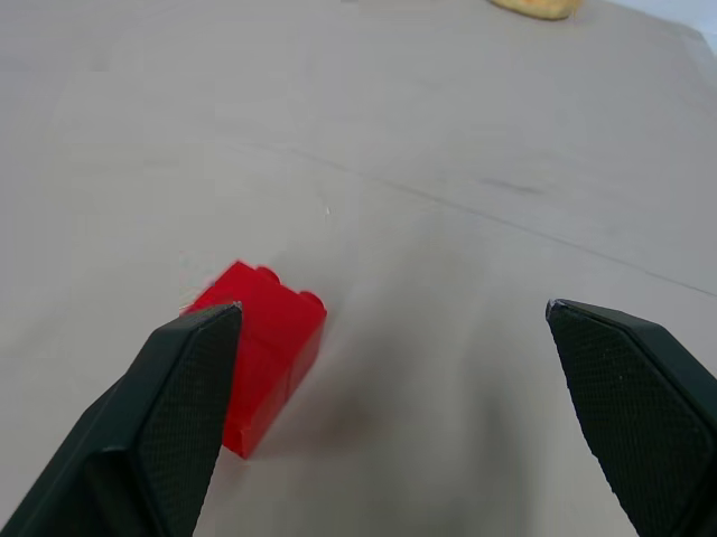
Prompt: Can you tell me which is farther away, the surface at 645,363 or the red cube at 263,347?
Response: the red cube at 263,347

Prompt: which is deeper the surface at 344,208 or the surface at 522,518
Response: the surface at 344,208

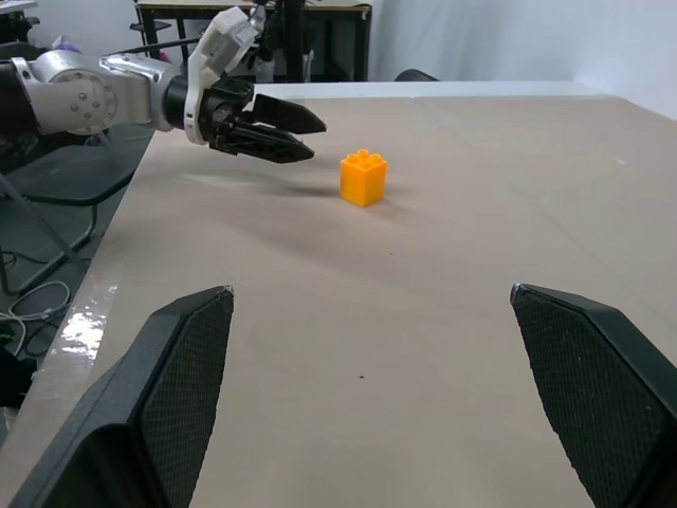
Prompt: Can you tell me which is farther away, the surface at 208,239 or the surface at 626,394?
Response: the surface at 208,239

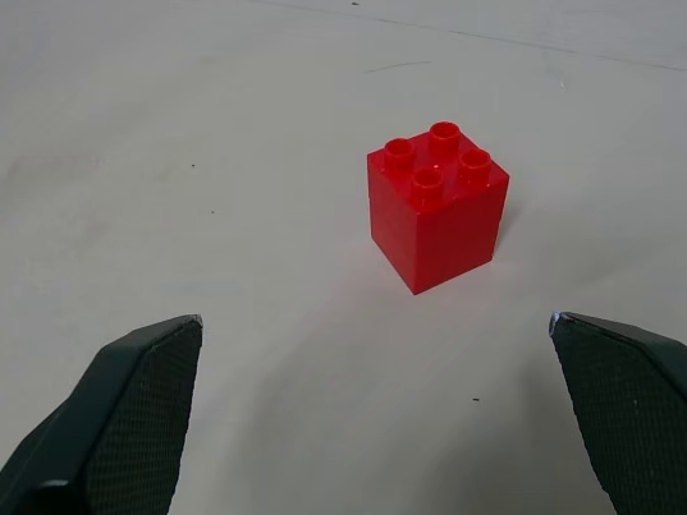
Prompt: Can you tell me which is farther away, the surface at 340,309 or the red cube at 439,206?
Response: the surface at 340,309

